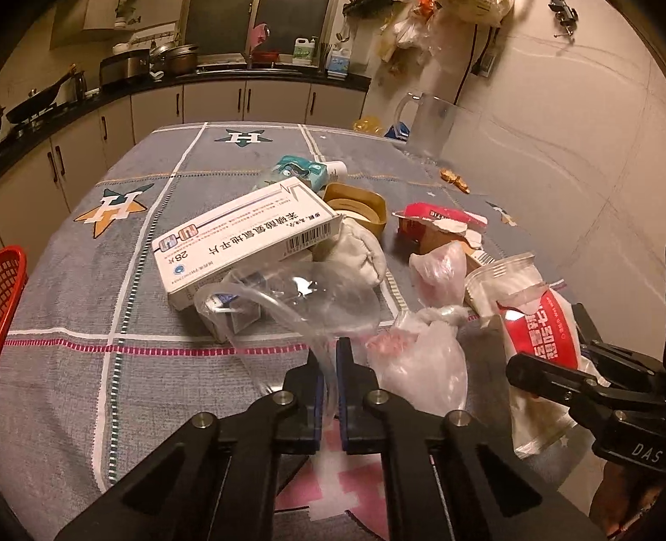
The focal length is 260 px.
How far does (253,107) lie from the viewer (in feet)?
4.005

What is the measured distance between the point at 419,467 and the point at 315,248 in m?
0.138

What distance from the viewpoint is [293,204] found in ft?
0.525

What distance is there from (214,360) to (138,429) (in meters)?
0.065

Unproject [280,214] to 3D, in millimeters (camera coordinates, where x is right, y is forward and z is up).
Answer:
(-32, 153, 34)

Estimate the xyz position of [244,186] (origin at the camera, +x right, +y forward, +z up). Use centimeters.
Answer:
(-10.3, 28.1, 9.9)

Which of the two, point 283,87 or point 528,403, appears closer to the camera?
point 528,403

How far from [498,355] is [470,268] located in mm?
78

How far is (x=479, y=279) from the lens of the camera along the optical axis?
5.68 inches

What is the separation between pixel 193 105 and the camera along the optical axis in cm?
110.2

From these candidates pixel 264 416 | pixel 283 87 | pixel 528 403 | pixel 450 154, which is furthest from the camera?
pixel 283 87

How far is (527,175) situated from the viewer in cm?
46.7

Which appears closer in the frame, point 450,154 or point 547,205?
point 547,205

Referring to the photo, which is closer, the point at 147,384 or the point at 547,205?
the point at 147,384

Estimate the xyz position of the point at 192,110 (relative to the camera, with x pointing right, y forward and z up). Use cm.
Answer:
(-79.6, 112.2, 92.0)

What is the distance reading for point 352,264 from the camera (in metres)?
0.167

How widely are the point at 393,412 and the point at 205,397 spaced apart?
10.4 cm

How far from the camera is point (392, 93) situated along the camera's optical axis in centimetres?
102.7

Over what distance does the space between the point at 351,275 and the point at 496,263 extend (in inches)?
3.78

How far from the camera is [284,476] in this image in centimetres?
9.8

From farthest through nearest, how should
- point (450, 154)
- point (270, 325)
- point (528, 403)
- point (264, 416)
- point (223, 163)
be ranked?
point (450, 154) > point (223, 163) > point (270, 325) > point (528, 403) > point (264, 416)

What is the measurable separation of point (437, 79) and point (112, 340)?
1084 millimetres

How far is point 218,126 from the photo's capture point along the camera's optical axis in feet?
1.450
